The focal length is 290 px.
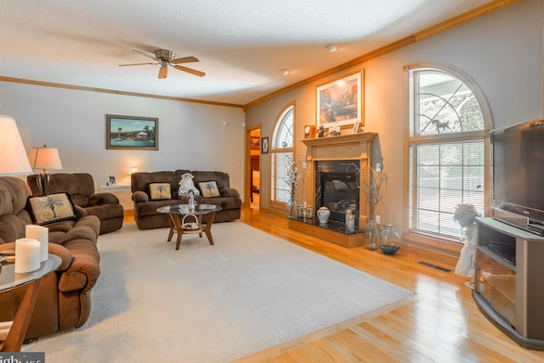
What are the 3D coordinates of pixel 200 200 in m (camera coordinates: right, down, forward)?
(-1.36, 0.37, 5.66)

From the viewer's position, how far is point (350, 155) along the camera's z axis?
4563 millimetres

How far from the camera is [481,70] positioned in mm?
3013

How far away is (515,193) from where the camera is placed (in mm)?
2287

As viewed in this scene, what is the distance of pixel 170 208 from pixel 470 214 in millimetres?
3736

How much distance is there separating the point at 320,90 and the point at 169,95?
3.70 metres

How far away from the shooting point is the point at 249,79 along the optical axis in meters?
5.54

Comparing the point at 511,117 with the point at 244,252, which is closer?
the point at 511,117

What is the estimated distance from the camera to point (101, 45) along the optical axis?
4.00 meters

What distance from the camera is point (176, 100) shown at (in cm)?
719

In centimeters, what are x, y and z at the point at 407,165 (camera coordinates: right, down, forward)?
(176, -21, 380)

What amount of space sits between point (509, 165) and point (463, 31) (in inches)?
68.5

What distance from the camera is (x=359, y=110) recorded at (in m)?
4.48

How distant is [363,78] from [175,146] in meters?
4.74

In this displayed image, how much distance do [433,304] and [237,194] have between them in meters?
4.24

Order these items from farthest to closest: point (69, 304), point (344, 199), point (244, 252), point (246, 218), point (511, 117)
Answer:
1. point (246, 218)
2. point (344, 199)
3. point (244, 252)
4. point (511, 117)
5. point (69, 304)

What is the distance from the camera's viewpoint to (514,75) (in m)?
2.75

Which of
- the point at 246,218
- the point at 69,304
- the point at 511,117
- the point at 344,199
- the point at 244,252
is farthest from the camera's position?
the point at 246,218

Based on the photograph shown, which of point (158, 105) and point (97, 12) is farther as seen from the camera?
point (158, 105)

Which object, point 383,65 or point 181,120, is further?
point 181,120

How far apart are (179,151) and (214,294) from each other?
5291mm

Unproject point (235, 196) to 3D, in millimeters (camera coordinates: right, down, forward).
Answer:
(-746, 299, 6020)

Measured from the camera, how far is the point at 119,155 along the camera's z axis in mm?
6621
